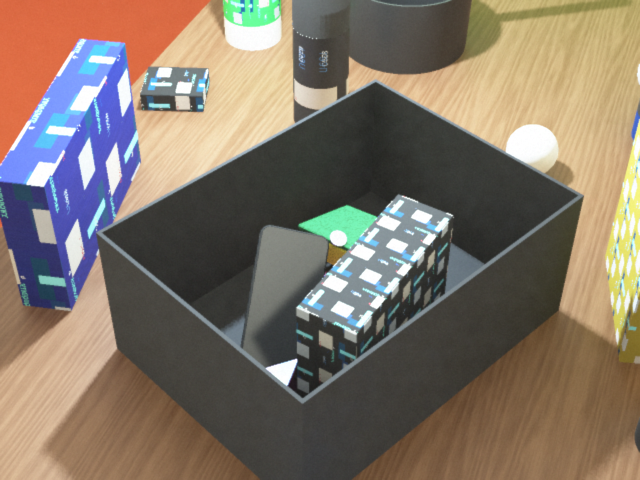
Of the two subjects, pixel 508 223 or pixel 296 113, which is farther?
pixel 296 113

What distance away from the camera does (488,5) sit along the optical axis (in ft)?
5.66

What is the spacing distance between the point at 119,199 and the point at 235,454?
422mm

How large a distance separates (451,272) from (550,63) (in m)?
0.50

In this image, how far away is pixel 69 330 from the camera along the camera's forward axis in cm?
118.1

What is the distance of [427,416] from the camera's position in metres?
1.09

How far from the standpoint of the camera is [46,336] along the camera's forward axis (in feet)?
3.85

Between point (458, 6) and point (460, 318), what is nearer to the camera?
point (460, 318)

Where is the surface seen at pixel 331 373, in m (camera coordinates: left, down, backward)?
(-0.011, 0.127, -1.007)

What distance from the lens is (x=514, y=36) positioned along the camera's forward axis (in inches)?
65.10

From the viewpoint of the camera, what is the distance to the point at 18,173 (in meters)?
1.09

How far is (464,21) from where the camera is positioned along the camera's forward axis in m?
1.56

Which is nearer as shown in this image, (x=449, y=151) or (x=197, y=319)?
(x=197, y=319)

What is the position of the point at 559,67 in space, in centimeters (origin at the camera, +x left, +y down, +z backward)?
(-36.0, -25.9, -158.8)

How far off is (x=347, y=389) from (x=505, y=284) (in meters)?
0.23

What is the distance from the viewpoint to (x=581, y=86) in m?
1.55

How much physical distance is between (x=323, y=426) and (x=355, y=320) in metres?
0.10

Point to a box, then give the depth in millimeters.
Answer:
(175, 89), 1490 millimeters
